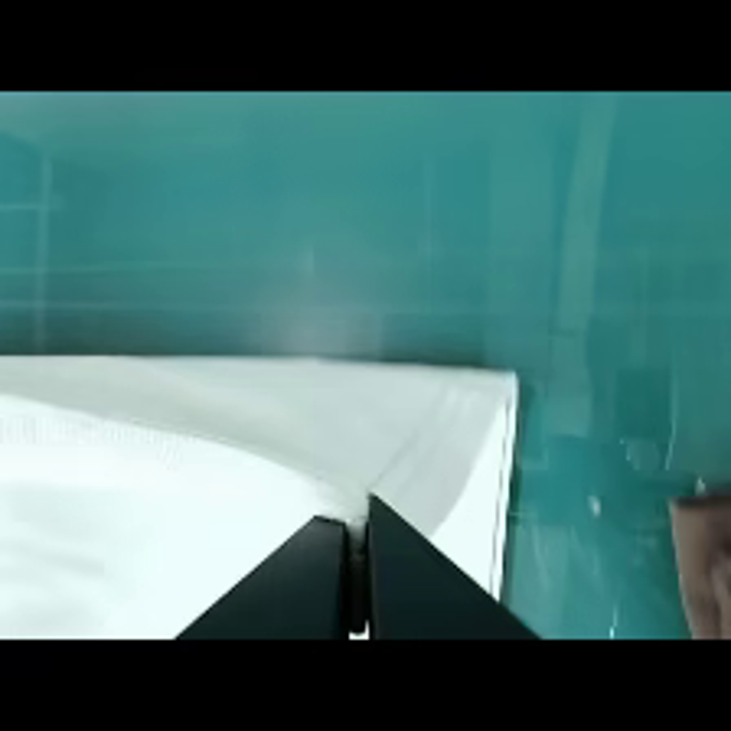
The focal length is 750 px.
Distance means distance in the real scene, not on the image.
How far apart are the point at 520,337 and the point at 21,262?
0.27m

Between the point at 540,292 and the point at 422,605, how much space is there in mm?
239

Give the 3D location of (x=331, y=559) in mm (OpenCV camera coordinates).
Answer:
(2, 27, 132)

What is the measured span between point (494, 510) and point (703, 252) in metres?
0.14

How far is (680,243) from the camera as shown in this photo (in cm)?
30.7

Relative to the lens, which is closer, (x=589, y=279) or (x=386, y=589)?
(x=386, y=589)

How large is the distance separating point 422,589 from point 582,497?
22.4cm

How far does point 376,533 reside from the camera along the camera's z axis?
5.71 inches

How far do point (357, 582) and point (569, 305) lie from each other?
0.727 ft

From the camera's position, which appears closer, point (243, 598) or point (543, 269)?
point (243, 598)

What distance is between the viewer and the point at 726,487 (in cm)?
30.4

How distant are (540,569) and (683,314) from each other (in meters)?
0.12

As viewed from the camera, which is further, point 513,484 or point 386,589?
point 513,484

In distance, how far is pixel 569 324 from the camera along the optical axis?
1.056 feet

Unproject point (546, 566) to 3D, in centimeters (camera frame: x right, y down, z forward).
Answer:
(10.0, 7.0, 32.8)

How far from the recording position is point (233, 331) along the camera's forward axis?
1.223 ft

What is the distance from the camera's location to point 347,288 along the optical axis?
354 mm

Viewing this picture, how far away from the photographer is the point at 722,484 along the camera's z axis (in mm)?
304

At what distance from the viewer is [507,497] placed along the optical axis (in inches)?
13.06

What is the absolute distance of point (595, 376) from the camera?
31.9cm

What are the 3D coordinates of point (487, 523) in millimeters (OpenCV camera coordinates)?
(76, 52, 333)
